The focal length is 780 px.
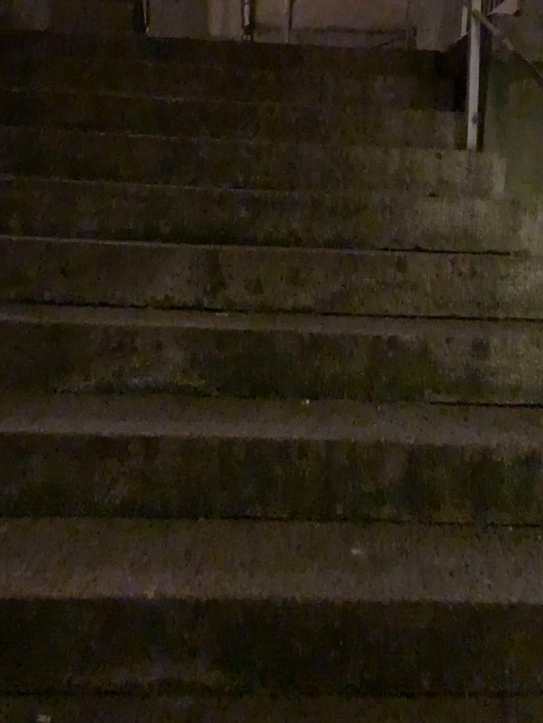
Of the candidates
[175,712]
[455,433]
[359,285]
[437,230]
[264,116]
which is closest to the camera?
[175,712]

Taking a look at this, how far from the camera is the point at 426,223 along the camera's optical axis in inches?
93.2

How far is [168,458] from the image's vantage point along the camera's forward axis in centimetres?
146

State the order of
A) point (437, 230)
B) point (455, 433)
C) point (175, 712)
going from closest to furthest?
point (175, 712)
point (455, 433)
point (437, 230)

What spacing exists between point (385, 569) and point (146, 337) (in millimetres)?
748

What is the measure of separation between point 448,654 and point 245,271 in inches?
46.0

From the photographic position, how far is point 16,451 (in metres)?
1.44

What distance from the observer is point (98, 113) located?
9.45 ft

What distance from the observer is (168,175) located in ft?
8.19

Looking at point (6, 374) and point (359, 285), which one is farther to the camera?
point (359, 285)

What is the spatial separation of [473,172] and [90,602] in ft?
6.84

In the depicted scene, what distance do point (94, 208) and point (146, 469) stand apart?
43.4 inches

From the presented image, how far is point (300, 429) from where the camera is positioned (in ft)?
5.07

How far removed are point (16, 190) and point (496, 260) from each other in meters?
1.42

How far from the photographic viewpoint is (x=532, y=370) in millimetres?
1812

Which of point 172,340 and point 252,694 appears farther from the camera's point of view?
point 172,340

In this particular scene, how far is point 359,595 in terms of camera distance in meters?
1.21

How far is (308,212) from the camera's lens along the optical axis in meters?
2.35

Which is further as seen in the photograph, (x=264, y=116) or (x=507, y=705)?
(x=264, y=116)

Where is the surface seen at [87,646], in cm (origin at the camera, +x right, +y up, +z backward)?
(-28, -43, -117)

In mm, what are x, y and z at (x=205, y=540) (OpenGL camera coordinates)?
(-118, -318, -1390)

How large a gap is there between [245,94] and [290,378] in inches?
68.6

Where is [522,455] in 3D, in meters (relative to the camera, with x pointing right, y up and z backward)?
(0.49, -0.19, -1.55)
